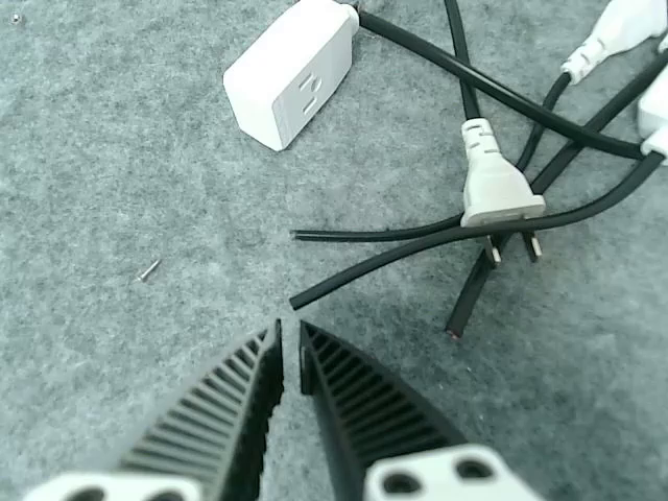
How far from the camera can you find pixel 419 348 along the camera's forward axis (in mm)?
130

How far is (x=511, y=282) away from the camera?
0.449 ft

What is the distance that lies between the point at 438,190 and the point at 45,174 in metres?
0.123

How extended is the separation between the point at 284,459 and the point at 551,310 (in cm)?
8.4

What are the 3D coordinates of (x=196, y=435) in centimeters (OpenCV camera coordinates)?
(-2.1, 3.2, 8.1)

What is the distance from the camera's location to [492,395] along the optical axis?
0.419ft

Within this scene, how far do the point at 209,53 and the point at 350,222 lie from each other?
2.96 inches

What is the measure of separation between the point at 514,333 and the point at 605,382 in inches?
1.07

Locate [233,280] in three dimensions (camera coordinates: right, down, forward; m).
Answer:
(-0.026, 0.010, 0.136)

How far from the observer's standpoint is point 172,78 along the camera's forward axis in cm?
15.6

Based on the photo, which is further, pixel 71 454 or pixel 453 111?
pixel 453 111

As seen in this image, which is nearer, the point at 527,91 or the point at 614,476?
the point at 614,476

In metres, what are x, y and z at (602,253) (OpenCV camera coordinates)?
(0.082, 0.002, 0.139)

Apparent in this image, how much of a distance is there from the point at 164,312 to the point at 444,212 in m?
0.087

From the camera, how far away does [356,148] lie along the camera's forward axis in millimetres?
147

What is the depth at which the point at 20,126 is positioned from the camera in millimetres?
155

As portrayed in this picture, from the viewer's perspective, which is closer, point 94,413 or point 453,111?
point 94,413

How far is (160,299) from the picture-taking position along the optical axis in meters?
0.135

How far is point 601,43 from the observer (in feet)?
0.457

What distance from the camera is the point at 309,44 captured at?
0.130 metres
